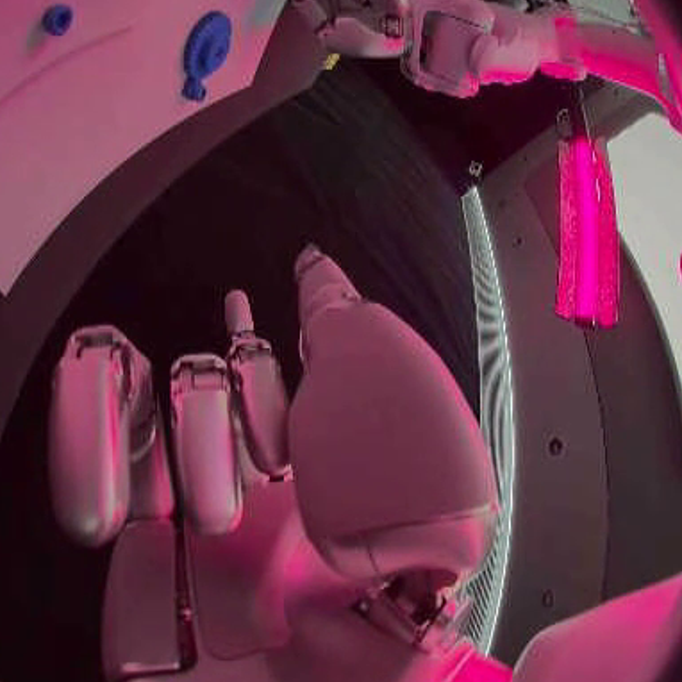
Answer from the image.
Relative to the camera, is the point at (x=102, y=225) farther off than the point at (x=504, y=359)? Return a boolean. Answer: false
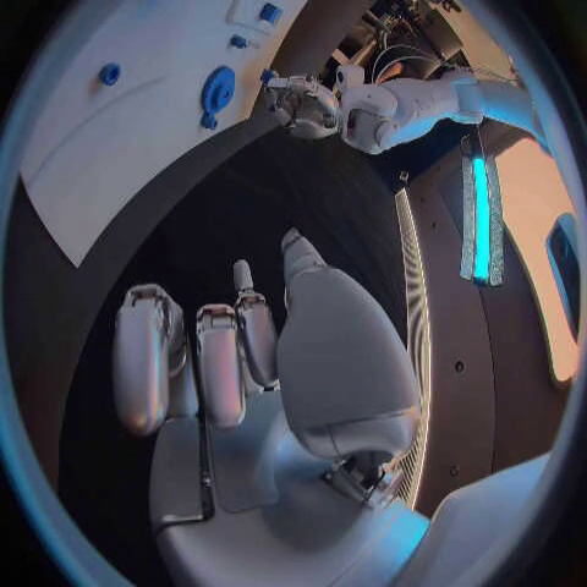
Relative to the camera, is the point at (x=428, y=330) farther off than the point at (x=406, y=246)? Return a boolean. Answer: false
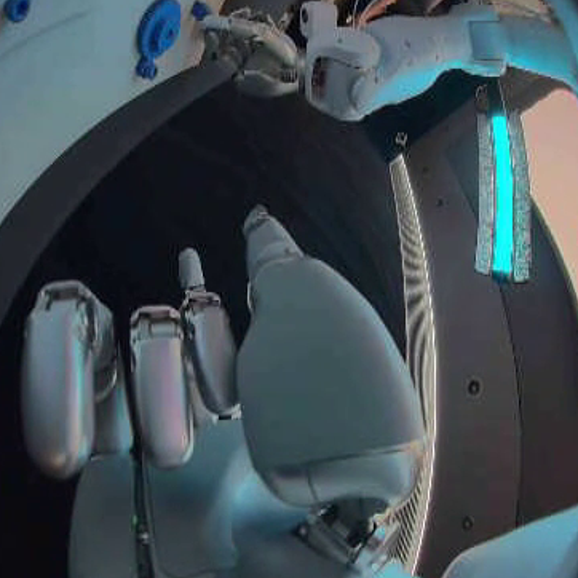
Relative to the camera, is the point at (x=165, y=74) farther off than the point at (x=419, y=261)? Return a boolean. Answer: false
